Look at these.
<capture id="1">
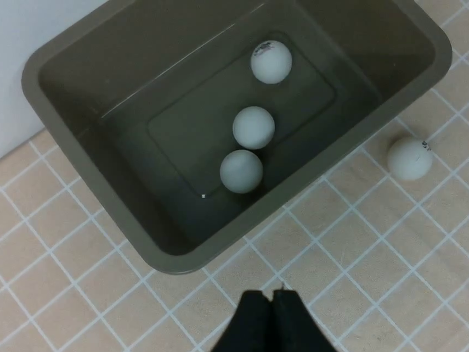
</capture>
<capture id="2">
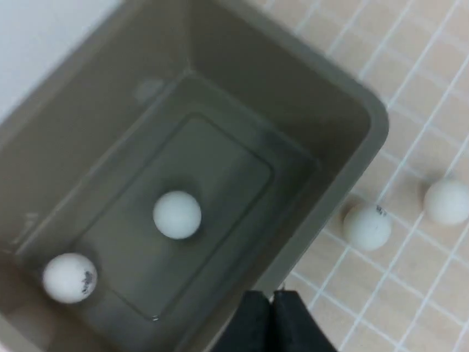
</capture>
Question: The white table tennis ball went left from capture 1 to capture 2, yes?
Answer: Yes

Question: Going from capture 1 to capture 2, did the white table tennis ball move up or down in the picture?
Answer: Down

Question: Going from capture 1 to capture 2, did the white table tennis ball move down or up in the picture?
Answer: Down

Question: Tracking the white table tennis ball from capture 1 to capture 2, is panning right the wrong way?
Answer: Yes

